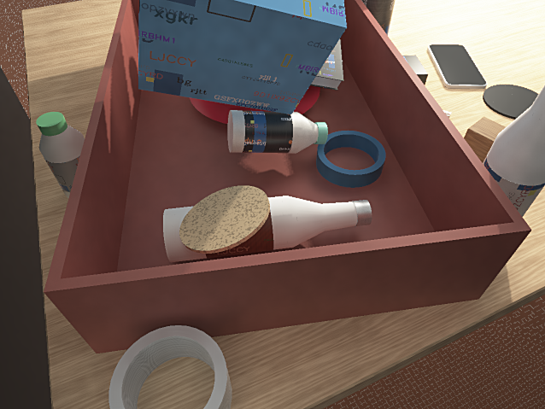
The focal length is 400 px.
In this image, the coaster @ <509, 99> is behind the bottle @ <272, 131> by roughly 16.4 centimetres.
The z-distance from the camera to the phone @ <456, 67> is 73.9 centimetres.
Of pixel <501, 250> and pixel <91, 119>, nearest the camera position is pixel <501, 250>.
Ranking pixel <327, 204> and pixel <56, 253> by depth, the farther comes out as pixel <327, 204>.
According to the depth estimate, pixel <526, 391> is 117.7 centimetres from the camera.
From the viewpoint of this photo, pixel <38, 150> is 60.0 centimetres away.
